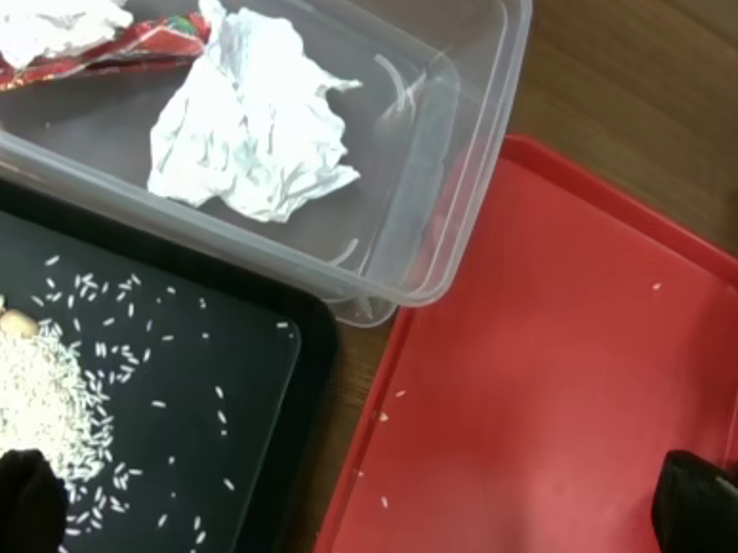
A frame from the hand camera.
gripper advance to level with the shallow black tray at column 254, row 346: 0.221 m
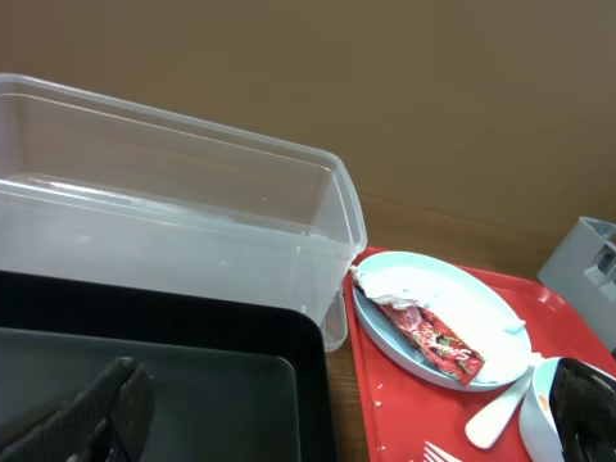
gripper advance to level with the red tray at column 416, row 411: 0.153 m
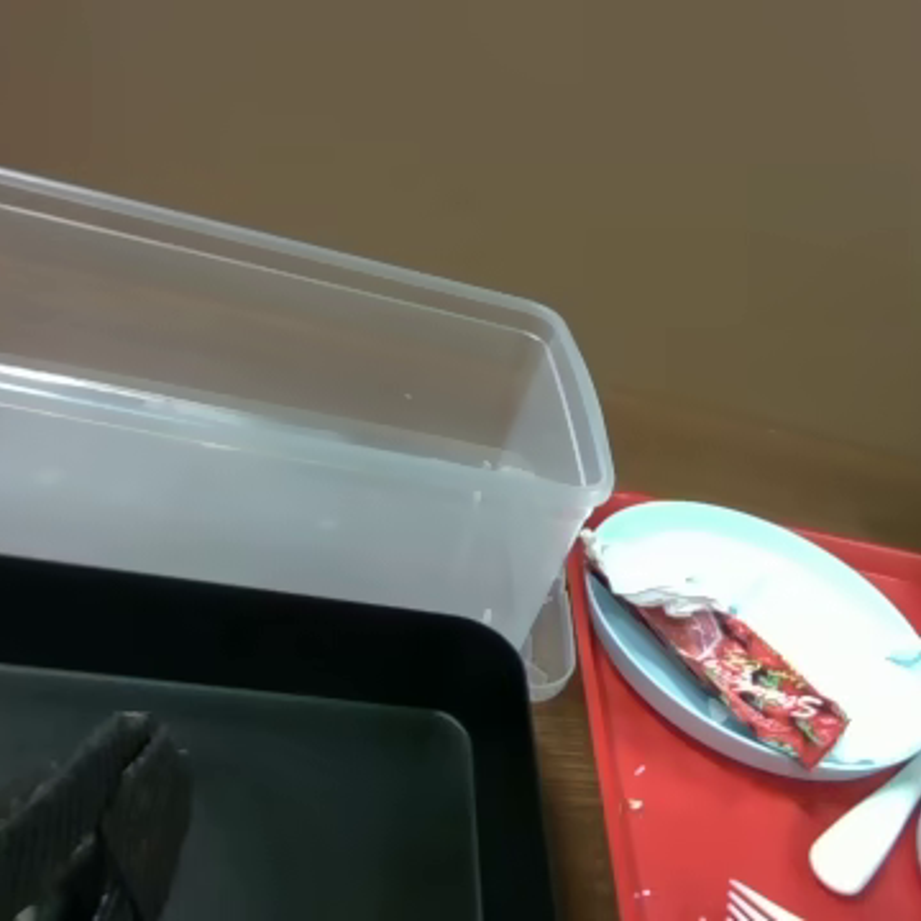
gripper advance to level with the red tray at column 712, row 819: 0.153 m
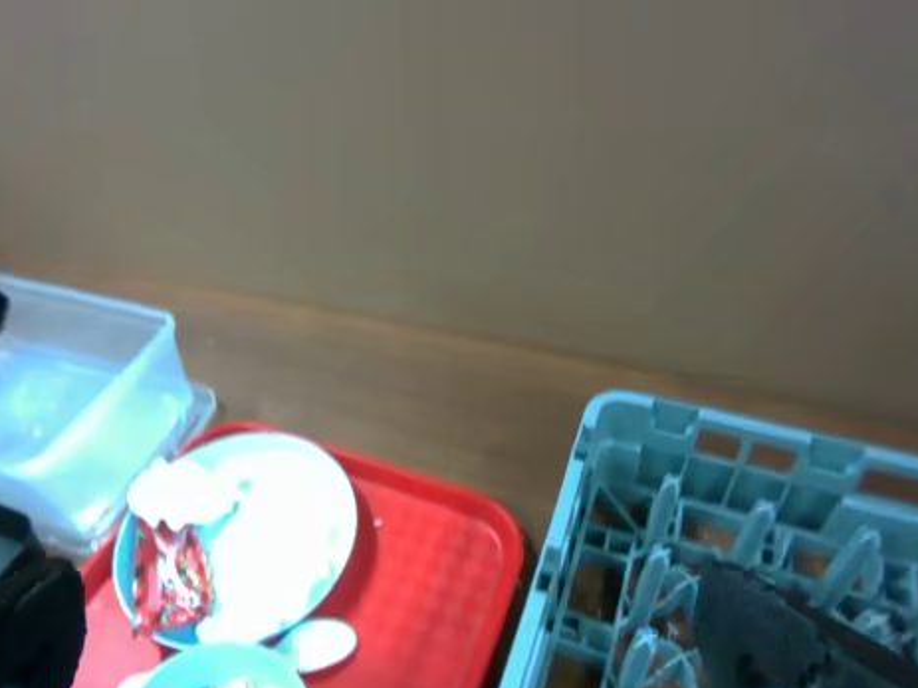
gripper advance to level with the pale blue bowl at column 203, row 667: 0.204 m
